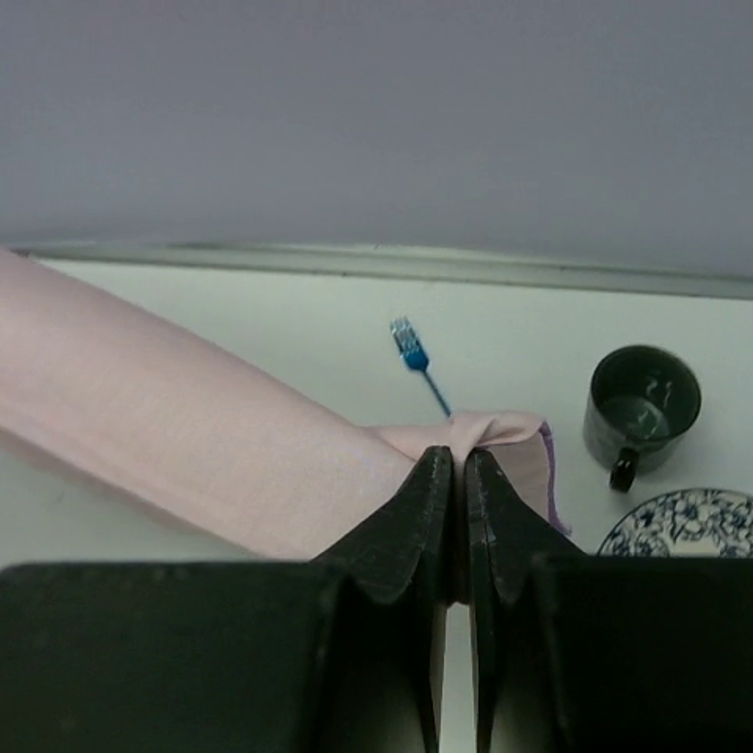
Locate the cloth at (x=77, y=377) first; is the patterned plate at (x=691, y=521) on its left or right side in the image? right
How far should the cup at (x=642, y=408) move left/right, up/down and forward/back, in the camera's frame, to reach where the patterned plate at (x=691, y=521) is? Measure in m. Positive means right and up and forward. [0.031, -0.094, -0.037]
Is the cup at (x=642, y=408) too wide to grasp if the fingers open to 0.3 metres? No.
